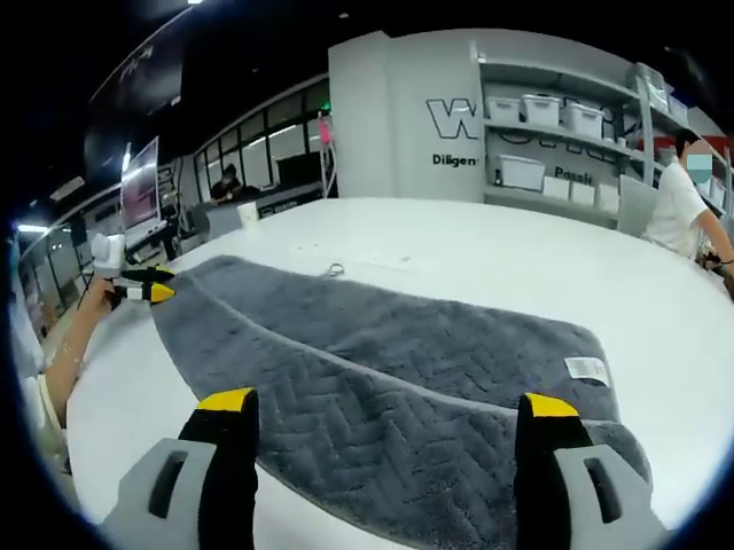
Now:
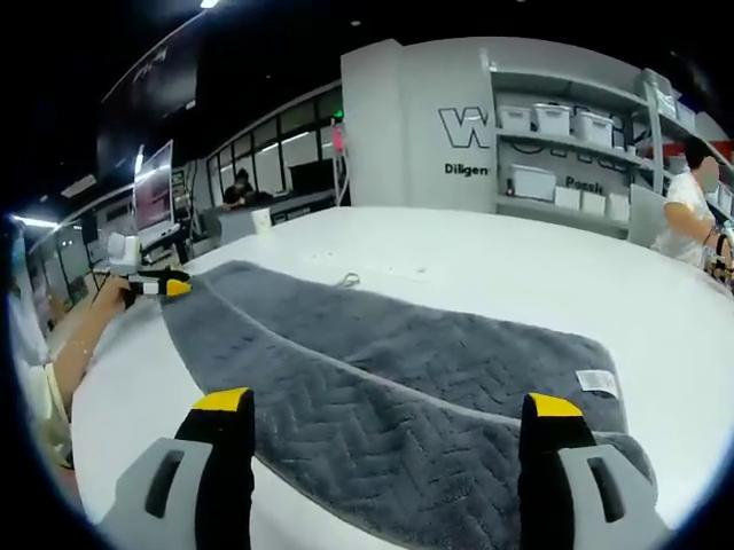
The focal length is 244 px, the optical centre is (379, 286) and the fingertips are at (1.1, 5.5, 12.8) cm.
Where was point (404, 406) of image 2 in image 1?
[387, 395]
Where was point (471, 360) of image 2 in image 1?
[457, 348]
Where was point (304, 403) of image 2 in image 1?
[287, 395]
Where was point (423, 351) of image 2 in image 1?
[407, 339]
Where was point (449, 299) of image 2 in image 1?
[433, 287]
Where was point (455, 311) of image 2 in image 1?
[440, 299]
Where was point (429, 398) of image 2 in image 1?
[412, 386]
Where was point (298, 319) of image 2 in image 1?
[283, 310]
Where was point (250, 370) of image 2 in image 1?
[235, 363]
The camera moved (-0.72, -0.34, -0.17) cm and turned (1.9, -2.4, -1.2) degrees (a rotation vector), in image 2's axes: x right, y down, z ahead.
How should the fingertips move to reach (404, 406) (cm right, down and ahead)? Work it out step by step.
In image 1: (387, 395)
Lens distortion: small
Corrected for the turn = (387, 395) rotated by (-1.9, 2.4, 1.2) degrees = (395, 405)
Shift in x = 395 - 404 = -9 px, too small to triangulate
Estimated depth: about 16.1 cm
Right of the camera: about 1.8 cm
Down from the camera: about 8.8 cm
Offset = (right, down, depth) - fingertips = (1.8, 8.8, 16.1) - (1.1, 5.5, 12.8) = (0.7, 3.3, 3.3) cm
Would closing now pinch that exact spot? no
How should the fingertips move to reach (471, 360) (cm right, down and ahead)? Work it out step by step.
In image 1: (457, 348)
Lens distortion: small
Corrected for the turn = (457, 348) rotated by (-1.9, 2.4, 1.2) degrees = (468, 359)
Shift in x = 468 - 471 = -3 px, too small to triangulate
Estimated depth: about 19.6 cm
Right of the camera: about 8.1 cm
Down from the camera: about 6.5 cm
Offset = (right, down, depth) - fingertips = (8.1, 6.5, 19.6) - (1.1, 5.5, 12.8) = (7.0, 1.0, 6.8) cm
Would closing now pinch that exact spot? no
